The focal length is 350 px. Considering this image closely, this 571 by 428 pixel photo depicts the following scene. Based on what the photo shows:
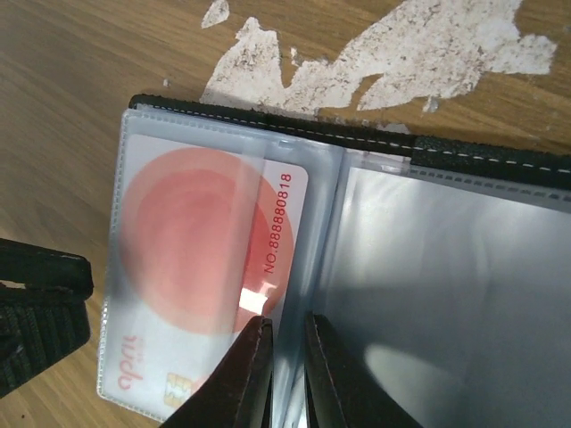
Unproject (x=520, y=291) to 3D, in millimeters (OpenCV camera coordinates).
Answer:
(49, 16, 73)

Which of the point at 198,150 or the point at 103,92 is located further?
the point at 103,92

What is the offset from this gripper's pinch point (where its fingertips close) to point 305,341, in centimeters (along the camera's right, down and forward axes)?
(0.4, -0.2, -0.9)

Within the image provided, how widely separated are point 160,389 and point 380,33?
0.12m

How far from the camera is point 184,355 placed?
10.2 centimetres

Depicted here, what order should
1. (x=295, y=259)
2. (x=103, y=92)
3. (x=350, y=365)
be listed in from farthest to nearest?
(x=103, y=92), (x=295, y=259), (x=350, y=365)

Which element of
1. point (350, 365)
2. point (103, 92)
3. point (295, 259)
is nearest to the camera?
point (350, 365)

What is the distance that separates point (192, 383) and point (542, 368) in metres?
0.09

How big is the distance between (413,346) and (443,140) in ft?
0.16

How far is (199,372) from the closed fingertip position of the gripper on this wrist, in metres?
0.03

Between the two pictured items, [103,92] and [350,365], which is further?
[103,92]

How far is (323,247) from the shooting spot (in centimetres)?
9.1

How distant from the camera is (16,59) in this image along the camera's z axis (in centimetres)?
16.3

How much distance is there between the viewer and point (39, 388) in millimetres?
170

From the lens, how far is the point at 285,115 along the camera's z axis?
0.10 m

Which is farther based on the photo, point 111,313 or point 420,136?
point 111,313

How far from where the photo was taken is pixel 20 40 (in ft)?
0.53

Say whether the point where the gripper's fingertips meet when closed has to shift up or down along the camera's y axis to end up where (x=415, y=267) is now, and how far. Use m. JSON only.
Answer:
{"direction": "up", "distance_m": 0.021}

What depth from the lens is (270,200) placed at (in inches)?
3.54

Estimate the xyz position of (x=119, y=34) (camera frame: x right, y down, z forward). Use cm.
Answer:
(-6.3, -6.8, 13.0)

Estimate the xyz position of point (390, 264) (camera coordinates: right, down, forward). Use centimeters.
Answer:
(2.5, 1.2, 8.4)

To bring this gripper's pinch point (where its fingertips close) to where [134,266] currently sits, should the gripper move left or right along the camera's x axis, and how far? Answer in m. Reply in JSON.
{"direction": "left", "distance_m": 0.046}

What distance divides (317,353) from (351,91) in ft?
0.21

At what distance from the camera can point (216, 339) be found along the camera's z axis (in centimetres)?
9.9

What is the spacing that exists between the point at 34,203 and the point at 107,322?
0.09 metres

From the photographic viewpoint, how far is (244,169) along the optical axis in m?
0.09
